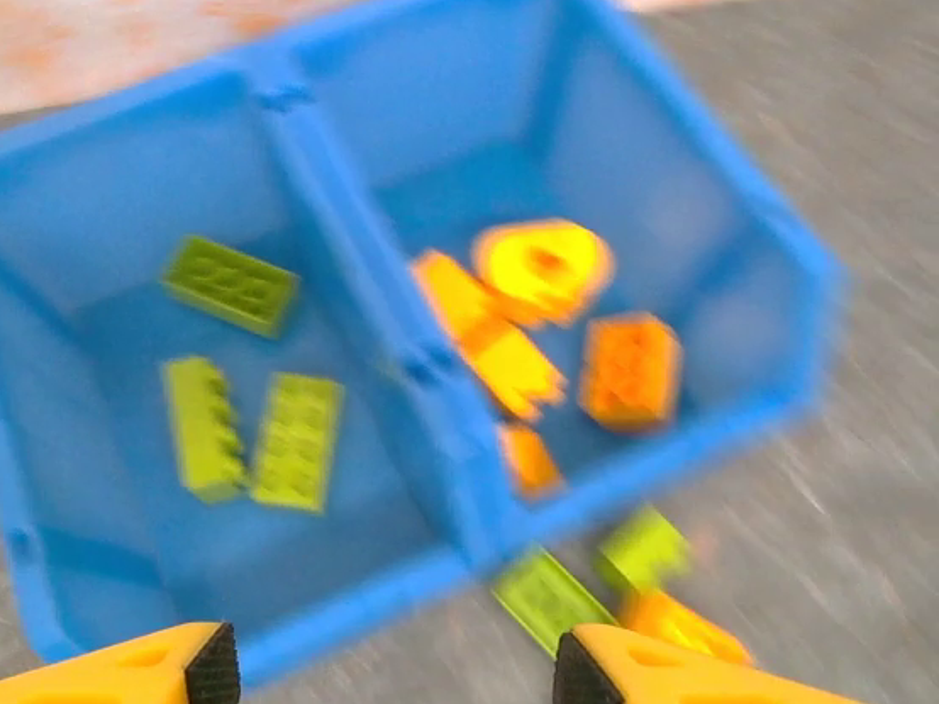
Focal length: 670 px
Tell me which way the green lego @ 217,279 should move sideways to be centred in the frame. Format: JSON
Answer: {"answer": "right"}
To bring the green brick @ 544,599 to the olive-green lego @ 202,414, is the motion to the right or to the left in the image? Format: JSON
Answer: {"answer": "left"}
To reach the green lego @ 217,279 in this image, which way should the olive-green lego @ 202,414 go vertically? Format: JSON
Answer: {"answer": "up"}
